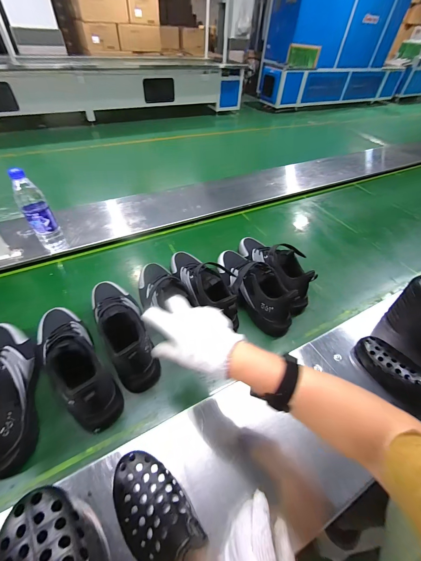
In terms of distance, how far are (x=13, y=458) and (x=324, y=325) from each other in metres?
0.69

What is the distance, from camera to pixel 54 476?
38.3 cm

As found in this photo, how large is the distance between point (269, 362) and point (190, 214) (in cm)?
74.0

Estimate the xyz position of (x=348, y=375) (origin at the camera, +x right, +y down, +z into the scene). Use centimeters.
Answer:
(29.7, 20.5, 52.3)

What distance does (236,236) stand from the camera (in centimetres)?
89.6

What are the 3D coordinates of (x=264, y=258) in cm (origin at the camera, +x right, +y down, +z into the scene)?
(15.0, -6.2, 67.3)

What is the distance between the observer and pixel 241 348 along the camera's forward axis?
344mm

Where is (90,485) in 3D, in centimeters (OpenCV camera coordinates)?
(-18.4, 31.5, 37.3)

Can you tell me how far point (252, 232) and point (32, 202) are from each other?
0.69m

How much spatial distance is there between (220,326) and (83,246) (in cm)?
63.4

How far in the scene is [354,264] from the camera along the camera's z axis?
0.86m

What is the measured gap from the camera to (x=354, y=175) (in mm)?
1311

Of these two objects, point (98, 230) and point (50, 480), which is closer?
point (50, 480)

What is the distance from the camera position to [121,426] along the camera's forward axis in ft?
1.54

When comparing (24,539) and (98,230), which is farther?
(98,230)

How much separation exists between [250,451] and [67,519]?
40.6cm

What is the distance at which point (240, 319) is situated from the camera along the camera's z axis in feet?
2.03

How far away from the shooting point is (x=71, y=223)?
884 mm

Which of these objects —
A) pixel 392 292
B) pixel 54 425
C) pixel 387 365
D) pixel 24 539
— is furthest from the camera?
pixel 392 292

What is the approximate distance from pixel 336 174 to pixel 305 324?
1.01 meters

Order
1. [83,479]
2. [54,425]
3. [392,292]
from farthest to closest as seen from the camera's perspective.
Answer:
[392,292]
[54,425]
[83,479]

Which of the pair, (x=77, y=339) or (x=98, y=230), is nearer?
(x=77, y=339)

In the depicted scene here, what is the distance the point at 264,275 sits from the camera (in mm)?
579
